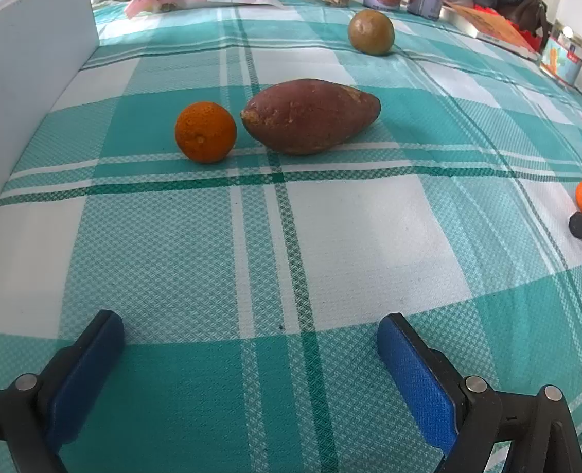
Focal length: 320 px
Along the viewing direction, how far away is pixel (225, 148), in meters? ~0.154 m.
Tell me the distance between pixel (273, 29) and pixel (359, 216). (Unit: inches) ~10.3 in.
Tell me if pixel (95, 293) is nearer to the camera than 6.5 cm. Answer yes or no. No.
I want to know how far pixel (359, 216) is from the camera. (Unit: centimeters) ~15.1 cm.
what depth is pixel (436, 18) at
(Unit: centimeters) ~44.3 cm.
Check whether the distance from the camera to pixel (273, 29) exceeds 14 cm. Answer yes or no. Yes.
